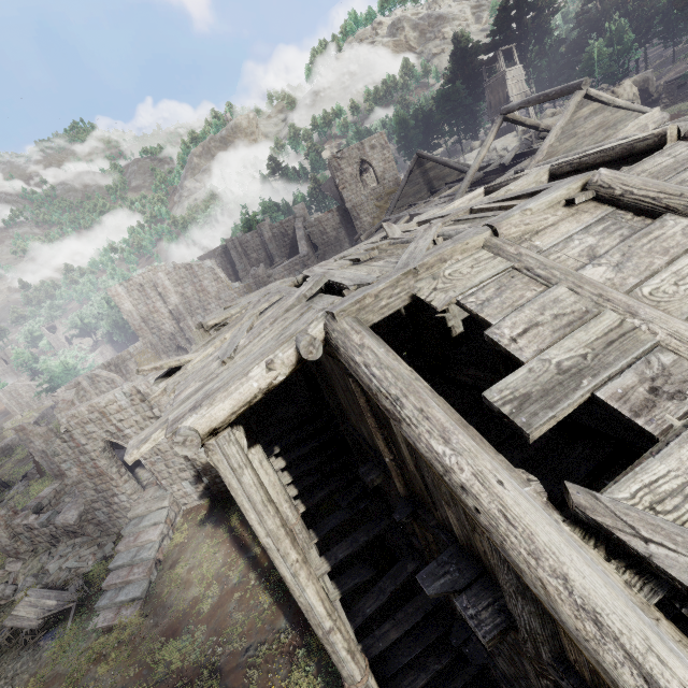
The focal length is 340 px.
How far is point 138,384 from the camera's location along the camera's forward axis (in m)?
15.6

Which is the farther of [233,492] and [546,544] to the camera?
[233,492]

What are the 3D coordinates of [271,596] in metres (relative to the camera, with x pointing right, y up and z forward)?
(-2.68, -9.31, 12.71)

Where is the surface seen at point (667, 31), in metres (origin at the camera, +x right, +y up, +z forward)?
(42.79, 41.36, 45.56)

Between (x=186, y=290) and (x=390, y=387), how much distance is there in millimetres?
35762

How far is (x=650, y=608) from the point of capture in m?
2.17

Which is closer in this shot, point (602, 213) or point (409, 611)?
point (602, 213)

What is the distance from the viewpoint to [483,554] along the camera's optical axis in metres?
3.66

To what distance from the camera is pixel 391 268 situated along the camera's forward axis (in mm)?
5156

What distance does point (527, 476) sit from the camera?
2.93 metres

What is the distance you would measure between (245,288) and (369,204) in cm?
1526

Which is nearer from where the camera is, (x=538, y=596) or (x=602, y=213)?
(x=538, y=596)

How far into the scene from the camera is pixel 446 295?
4.40 meters

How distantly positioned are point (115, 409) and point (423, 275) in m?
17.3

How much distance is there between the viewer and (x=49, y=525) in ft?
64.2

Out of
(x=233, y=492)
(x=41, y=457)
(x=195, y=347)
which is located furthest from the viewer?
(x=41, y=457)

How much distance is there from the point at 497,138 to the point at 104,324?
74827 millimetres

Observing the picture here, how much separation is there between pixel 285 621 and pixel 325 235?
33.4 meters

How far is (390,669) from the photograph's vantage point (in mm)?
6367

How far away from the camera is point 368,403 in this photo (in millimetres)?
4785

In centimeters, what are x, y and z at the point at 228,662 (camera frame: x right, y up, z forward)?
(-380, -1047, 1130)

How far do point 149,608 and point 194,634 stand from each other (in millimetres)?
2976

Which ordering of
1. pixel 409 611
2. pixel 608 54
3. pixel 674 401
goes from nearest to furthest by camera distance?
1. pixel 674 401
2. pixel 409 611
3. pixel 608 54
